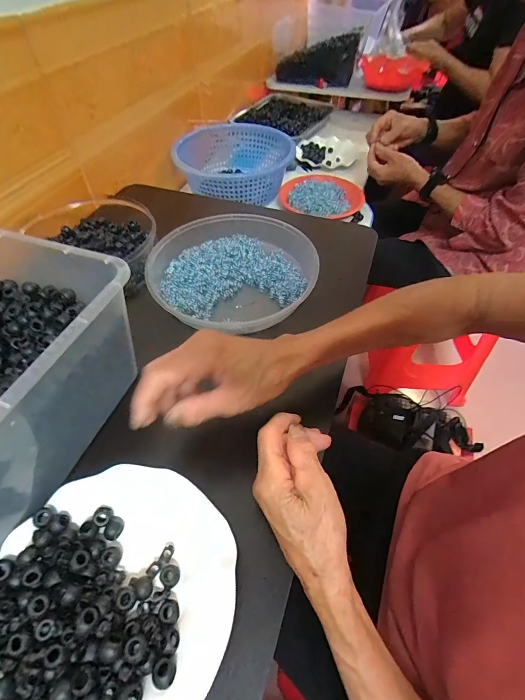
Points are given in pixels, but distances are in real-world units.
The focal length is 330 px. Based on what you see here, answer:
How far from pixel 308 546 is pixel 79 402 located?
0.724ft

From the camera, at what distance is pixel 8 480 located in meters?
0.30

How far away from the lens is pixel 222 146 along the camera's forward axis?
900 millimetres

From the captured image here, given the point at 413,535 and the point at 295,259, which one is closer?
the point at 413,535

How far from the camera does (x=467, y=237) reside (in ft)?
2.36

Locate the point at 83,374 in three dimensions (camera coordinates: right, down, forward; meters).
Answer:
(-0.153, 0.021, 0.286)

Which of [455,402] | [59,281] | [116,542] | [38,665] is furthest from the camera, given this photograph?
[455,402]

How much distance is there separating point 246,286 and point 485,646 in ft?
1.39

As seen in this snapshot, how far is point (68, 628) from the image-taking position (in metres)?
0.23

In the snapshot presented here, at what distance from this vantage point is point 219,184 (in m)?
0.72

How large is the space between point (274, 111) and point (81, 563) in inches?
55.78

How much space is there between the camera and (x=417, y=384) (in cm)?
115.6

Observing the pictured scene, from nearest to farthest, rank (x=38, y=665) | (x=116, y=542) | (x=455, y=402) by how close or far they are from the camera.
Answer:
1. (x=38, y=665)
2. (x=116, y=542)
3. (x=455, y=402)

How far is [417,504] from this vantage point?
413mm

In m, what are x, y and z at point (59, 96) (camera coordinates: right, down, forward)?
(-0.302, -0.378, 0.499)

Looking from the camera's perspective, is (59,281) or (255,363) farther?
(59,281)

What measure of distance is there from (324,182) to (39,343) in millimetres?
751

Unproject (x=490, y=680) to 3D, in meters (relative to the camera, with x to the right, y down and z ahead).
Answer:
(0.146, 0.212, 0.214)

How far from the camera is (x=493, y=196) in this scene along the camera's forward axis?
0.66 meters

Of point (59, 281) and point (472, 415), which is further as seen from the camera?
point (472, 415)

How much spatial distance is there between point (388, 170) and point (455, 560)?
74.3 cm

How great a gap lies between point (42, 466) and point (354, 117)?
1.33 metres

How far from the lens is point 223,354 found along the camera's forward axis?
0.26 meters
